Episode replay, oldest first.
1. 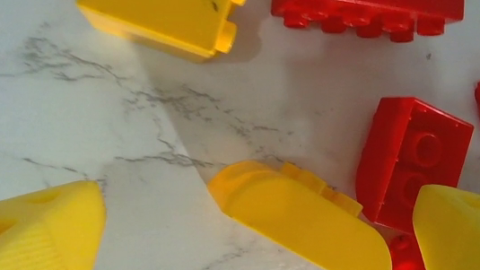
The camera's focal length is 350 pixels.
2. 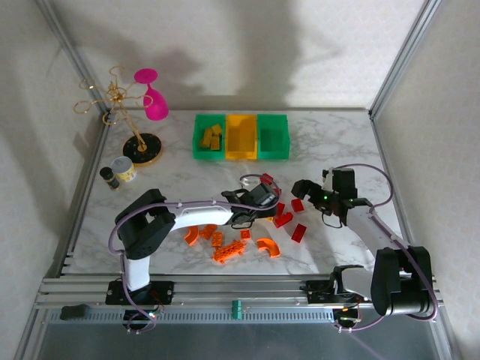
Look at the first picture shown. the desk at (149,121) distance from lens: 124mm
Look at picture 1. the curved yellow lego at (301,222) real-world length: 64mm
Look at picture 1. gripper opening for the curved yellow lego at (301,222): 25mm
